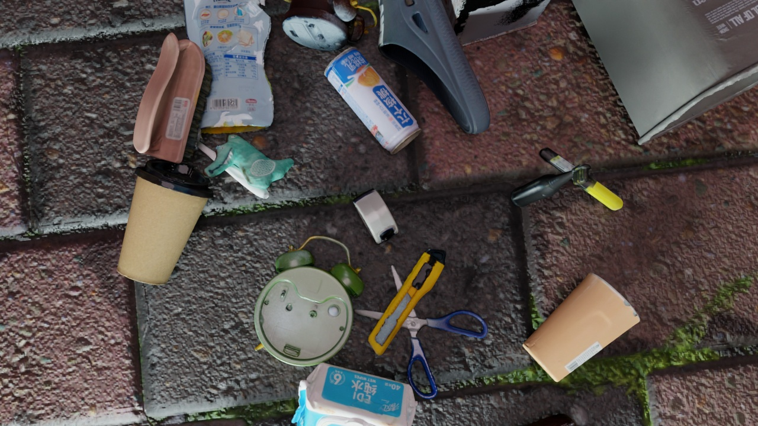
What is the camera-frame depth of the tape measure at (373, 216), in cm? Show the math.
Edge pixels: (362, 193), (389, 239)
True size across the line of sight ≈ 6.5 cm
Size in pixels = √((389 - 362)² + (239 - 193)²) = 53 px
Focal length ≈ 540 px
Distance from the camera = focal length · true size / size in pixels = 540 · 6.5 / 53 = 66.2 cm
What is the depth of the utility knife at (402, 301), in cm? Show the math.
Edge pixels: (441, 250), (373, 350)
True size across the line of sight ≈ 14.9 cm
Size in pixels = √((441 - 373)² + (350 - 250)²) = 121 px
Distance from the camera = focal length · true size / size in pixels = 540 · 14.9 / 121 = 66.5 cm
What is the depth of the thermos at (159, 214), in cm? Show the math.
Edge pixels: (177, 163), (154, 285)
True size across the line of sight ≈ 15.0 cm
Size in pixels = √((177 - 154)² + (285 - 163)²) = 124 px
Distance from the camera = focal length · true size / size in pixels = 540 · 15.0 / 124 = 65.3 cm
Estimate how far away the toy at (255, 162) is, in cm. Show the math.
Edge pixels: (216, 146), (284, 176)
True size across the line of sight ≈ 9.3 cm
Size in pixels = √((284 - 216)² + (176 - 146)²) = 74 px
Distance from the camera = focal length · true size / size in pixels = 540 · 9.3 / 74 = 67.9 cm
